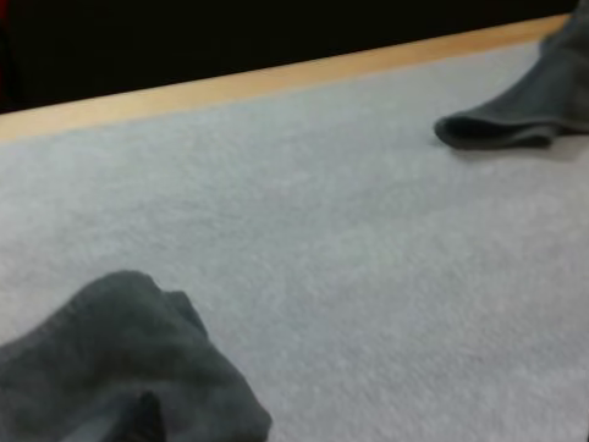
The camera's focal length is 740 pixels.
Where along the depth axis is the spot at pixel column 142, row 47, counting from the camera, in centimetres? 124.7 cm
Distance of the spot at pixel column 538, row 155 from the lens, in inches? 25.5 in
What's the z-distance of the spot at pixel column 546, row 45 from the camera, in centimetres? 77.0 cm
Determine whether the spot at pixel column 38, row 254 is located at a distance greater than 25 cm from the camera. yep
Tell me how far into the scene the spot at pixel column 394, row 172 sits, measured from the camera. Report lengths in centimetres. 64.7 cm
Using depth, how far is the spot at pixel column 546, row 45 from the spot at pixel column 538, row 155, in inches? 7.1 in
